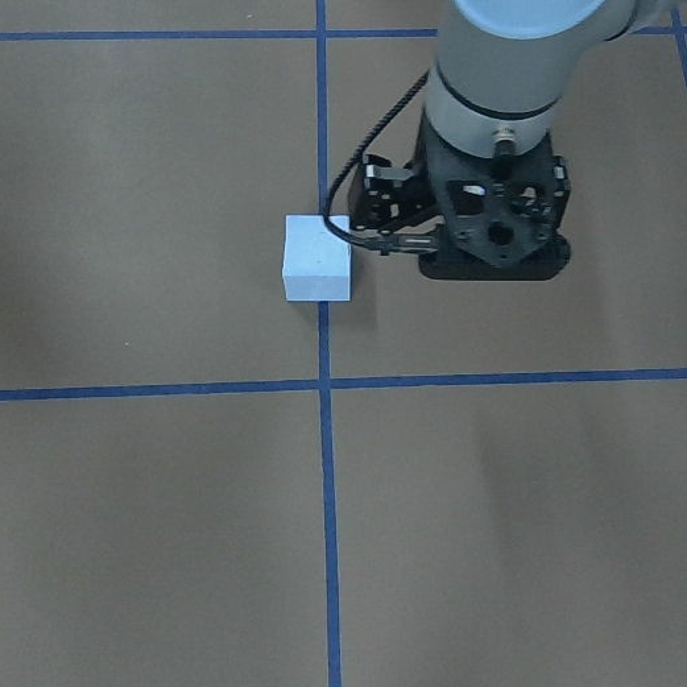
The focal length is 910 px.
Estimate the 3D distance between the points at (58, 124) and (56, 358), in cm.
25.1
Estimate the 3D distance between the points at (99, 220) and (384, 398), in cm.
33.0
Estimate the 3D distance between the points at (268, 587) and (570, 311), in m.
0.375
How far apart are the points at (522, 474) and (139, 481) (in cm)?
33.6
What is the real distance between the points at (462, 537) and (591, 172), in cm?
39.5
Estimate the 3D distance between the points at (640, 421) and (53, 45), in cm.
71.3
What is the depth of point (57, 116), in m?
0.935
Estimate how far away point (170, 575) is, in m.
0.759
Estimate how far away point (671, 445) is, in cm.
82.5
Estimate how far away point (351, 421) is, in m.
0.820
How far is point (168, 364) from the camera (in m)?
0.838
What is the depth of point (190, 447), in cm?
81.0
